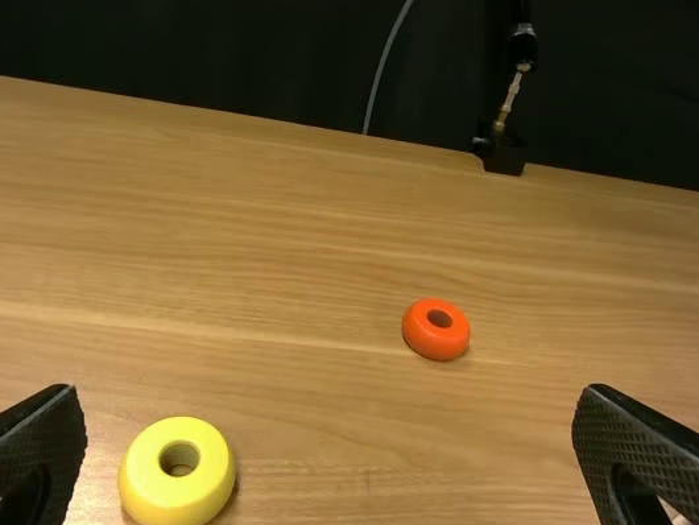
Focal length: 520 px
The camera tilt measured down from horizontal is 35 degrees.
